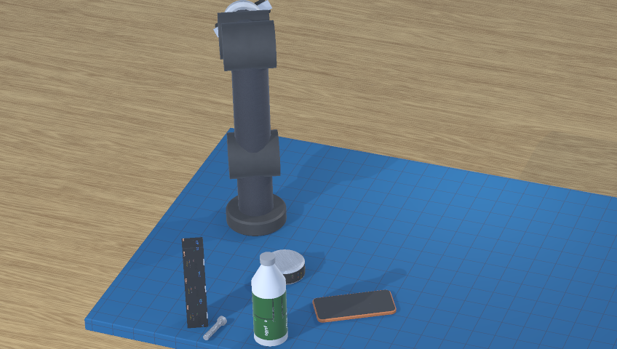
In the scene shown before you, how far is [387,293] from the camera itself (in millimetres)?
4809

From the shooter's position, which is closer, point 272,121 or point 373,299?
point 373,299

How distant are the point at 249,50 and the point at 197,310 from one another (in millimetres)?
530

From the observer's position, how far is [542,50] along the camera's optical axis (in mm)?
7280

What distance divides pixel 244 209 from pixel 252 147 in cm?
16.1

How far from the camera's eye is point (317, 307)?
187.93 inches

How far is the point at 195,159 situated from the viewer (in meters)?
6.810

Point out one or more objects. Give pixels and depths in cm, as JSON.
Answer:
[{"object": "bottle", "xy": [269, 302], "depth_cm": 462.6}, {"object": "box", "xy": [195, 282], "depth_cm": 468.1}]

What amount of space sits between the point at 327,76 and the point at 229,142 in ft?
7.474

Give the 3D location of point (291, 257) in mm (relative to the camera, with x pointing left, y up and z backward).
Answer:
(35, -170, -4879)

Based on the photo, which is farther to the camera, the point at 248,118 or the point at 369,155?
the point at 369,155

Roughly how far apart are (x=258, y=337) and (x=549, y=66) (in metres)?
2.725

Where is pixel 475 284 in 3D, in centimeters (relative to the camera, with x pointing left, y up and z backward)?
(-34.0, -22.5, -484.1)

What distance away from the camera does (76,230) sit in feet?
21.401

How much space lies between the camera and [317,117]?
275.03 inches

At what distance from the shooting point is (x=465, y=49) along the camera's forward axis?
7300mm

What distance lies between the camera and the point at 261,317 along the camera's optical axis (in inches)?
183.08

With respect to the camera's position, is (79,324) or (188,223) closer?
(188,223)
